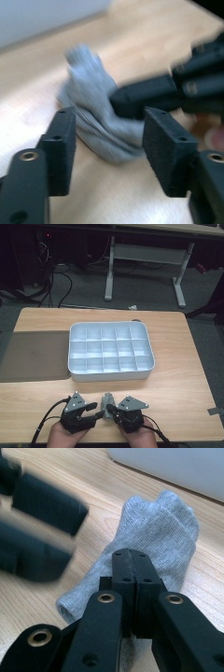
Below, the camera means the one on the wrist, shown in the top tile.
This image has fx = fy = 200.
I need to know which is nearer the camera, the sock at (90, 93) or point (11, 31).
sock at (90, 93)
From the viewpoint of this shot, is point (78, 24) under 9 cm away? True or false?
False.
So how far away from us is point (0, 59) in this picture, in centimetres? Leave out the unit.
15.8
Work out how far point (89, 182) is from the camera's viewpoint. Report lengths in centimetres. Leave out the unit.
12.4
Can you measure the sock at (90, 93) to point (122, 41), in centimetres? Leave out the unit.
13.7
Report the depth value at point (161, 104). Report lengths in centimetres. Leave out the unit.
12.3
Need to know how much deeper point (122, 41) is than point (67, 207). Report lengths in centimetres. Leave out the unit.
12.8
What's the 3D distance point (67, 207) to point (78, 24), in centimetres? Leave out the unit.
19.4
